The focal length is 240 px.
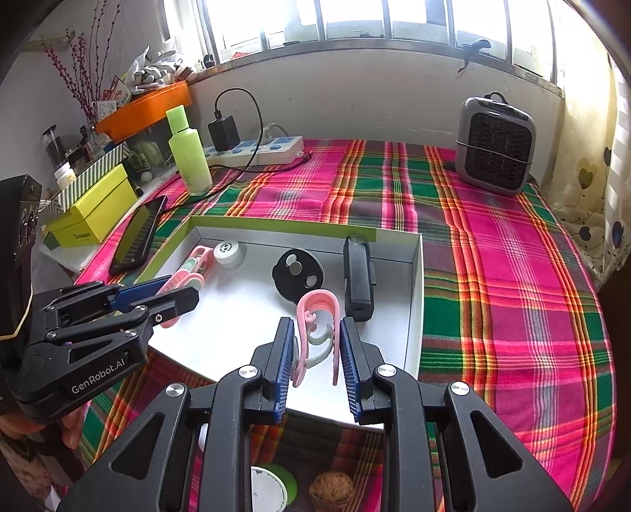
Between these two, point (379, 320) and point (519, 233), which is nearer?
point (379, 320)

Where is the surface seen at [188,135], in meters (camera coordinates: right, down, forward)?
(-0.187, -0.194, 0.292)

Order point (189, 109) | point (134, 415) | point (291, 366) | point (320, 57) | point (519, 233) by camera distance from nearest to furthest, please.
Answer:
point (291, 366) → point (134, 415) → point (519, 233) → point (320, 57) → point (189, 109)

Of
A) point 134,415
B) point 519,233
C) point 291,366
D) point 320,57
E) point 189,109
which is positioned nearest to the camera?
point 291,366

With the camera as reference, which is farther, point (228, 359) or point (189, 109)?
point (189, 109)

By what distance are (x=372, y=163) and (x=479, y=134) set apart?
0.177 metres

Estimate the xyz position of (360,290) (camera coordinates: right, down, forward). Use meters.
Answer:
(0.032, 0.018, 0.162)

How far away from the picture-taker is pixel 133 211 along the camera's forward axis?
1.227 ft

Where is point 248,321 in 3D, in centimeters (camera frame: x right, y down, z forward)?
(-5.3, 4.6, 18.9)

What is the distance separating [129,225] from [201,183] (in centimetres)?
14.4

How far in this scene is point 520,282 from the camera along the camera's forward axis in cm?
17.1

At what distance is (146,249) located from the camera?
10.68 inches

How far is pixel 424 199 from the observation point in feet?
0.898

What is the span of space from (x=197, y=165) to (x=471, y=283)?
1.285 ft

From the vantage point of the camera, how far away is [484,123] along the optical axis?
21.5 centimetres

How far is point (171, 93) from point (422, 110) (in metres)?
0.577

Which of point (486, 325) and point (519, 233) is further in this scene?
point (519, 233)

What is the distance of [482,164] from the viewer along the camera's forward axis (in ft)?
0.825

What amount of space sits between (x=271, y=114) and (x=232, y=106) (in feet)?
0.378

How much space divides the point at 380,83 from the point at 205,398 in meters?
0.565

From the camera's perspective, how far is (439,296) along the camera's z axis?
180 millimetres

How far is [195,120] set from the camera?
0.542 m

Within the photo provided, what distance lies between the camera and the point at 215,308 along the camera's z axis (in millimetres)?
201
